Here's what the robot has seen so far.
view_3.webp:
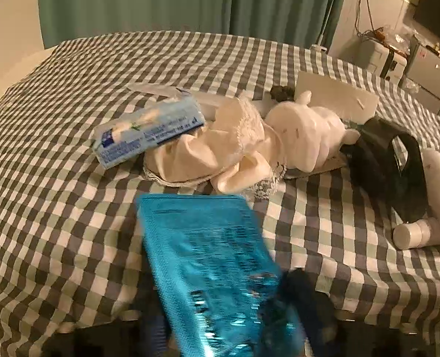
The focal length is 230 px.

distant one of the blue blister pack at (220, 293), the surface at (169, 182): The surface at (169, 182)
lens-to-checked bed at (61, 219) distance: 0.13 m
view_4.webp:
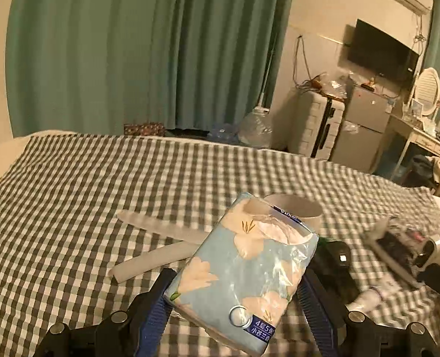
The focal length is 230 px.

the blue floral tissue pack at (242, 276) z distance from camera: 0.09 m
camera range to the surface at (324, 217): 0.33 m
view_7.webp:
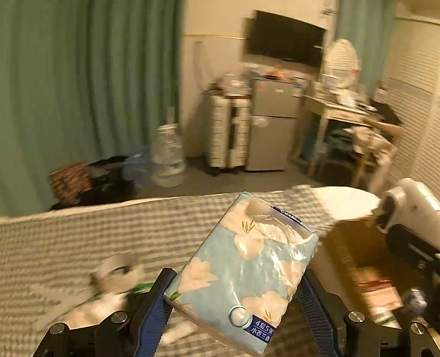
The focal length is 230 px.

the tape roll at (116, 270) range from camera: 0.37 m
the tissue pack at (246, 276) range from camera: 0.10 m
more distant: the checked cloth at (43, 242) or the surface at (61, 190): The surface at (61, 190)
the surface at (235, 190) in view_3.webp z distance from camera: 0.13 m
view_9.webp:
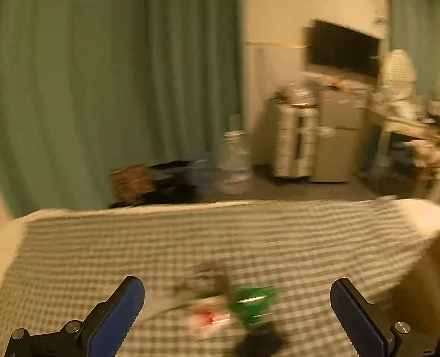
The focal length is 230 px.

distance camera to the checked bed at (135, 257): 0.41 m
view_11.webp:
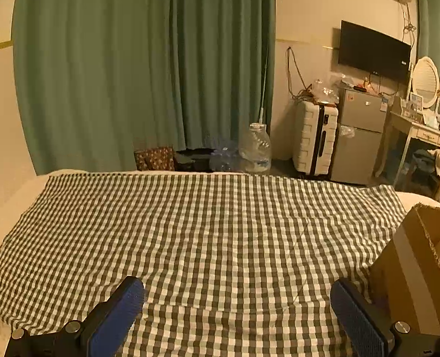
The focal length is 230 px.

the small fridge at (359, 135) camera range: 1.54 m
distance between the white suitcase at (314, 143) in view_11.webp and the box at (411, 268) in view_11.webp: 1.56 m
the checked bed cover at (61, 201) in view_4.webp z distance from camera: 0.30 m
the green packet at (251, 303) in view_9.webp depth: 0.30 m
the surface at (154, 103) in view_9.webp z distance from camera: 1.95 m
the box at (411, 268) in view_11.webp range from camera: 0.20 m
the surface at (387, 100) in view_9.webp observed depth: 1.61 m
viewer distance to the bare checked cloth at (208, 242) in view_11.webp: 0.41 m
